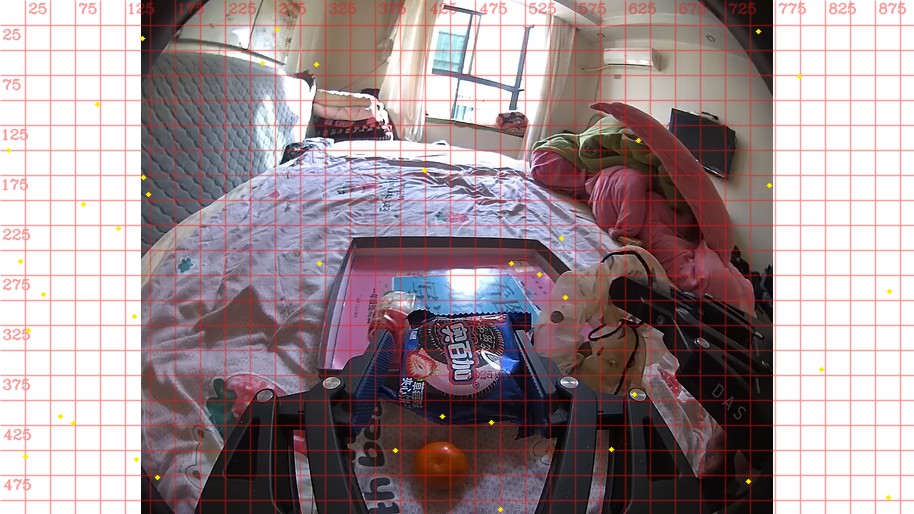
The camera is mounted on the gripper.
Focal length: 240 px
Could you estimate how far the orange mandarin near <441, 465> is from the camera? 12.1 cm
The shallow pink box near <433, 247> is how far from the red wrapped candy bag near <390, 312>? 19.1 cm
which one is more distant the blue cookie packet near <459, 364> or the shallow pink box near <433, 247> the shallow pink box
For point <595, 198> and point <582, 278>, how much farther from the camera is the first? 55.6 cm
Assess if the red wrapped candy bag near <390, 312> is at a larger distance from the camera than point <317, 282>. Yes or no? no
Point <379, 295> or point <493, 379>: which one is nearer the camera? point <493, 379>
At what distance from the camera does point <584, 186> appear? 82.0 cm
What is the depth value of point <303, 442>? 11.7 cm
